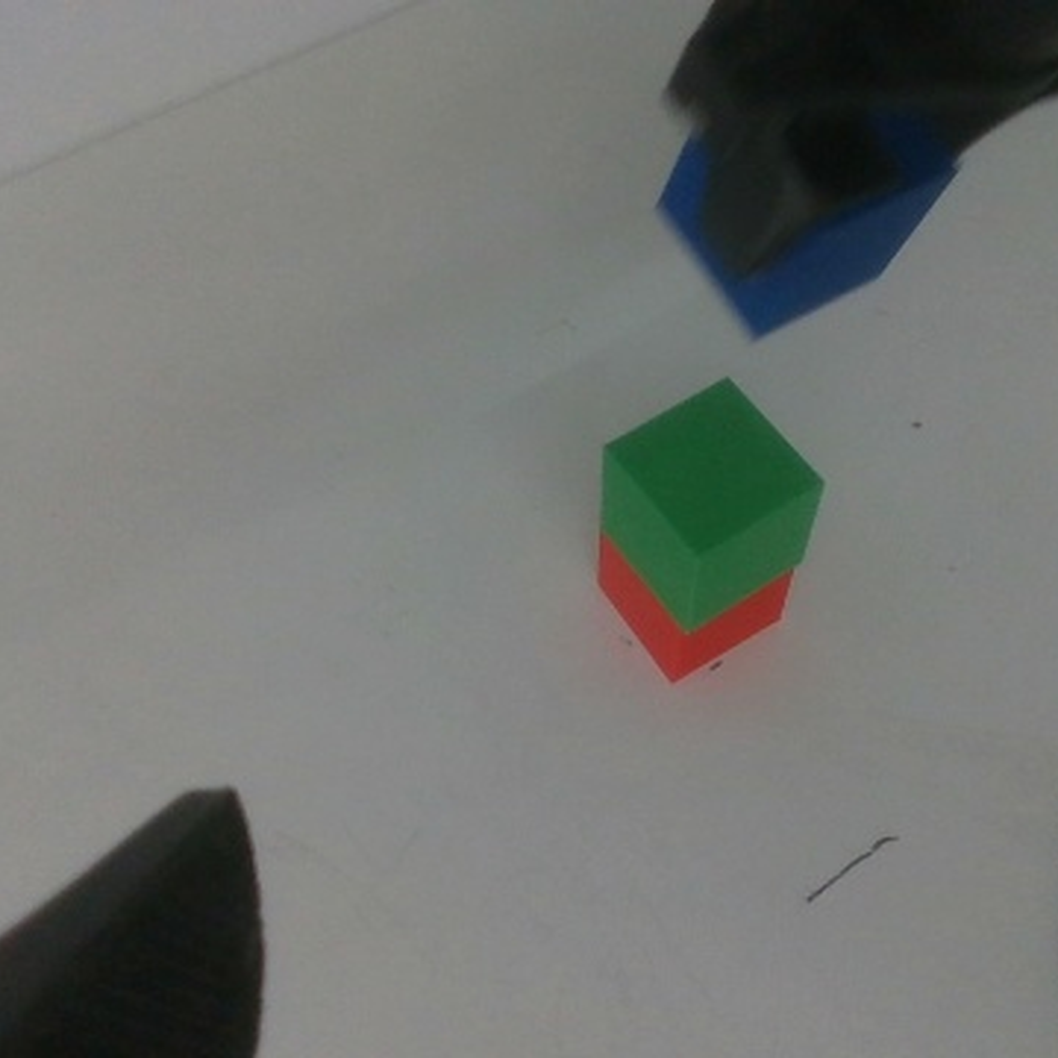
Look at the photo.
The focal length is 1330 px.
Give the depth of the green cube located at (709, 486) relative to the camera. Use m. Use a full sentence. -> Relative to the camera, the green cube located at (709, 486) sits at a depth of 0.404 metres.
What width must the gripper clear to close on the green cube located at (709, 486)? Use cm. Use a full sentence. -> The estimated width of the green cube located at (709, 486) is 6.6 centimetres.
